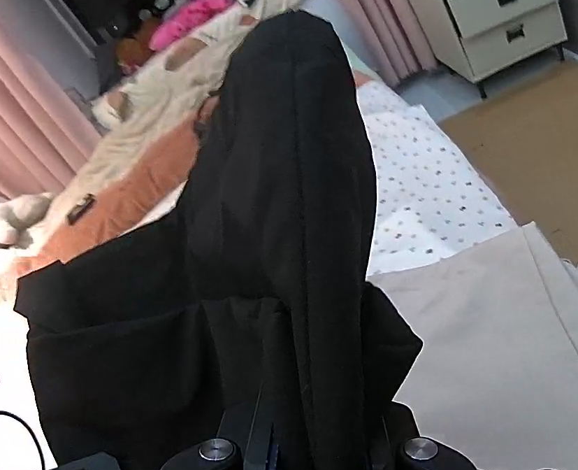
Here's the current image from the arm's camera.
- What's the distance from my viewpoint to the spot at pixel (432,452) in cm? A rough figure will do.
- About 7 centimeters.
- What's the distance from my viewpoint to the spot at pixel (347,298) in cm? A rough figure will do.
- About 8 centimeters.
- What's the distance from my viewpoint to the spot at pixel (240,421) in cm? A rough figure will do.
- About 9 centimeters.
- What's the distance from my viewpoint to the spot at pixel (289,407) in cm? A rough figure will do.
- About 8 centimeters.
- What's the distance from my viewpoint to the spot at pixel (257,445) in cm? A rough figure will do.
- About 8 centimeters.
